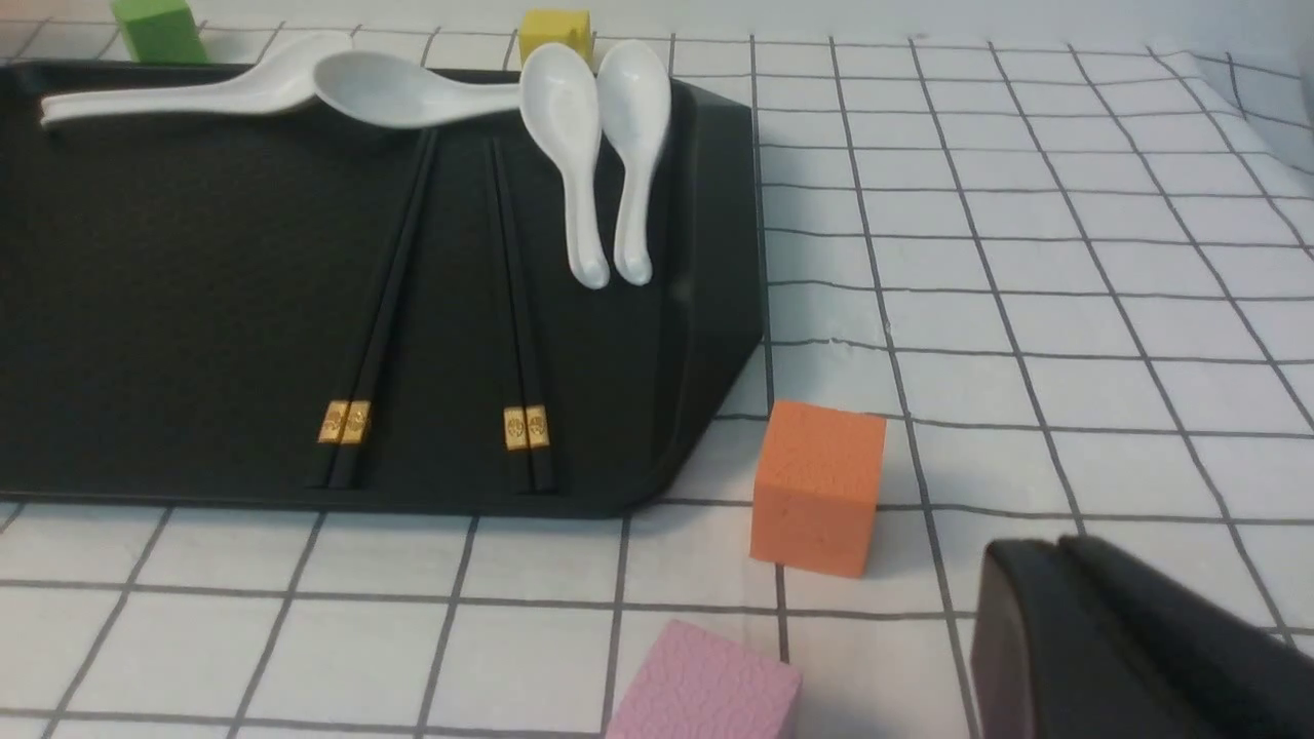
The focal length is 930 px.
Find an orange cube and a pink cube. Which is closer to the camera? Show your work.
Orange cube: at (818, 485), depth ≈ 24.6 cm
Pink cube: at (704, 687), depth ≈ 20.8 cm
Compare the depths: 20.8 < 24.6
Closer to the camera: pink cube
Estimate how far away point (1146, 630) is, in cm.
9.2
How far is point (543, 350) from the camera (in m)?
0.333
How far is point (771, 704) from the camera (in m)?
0.205
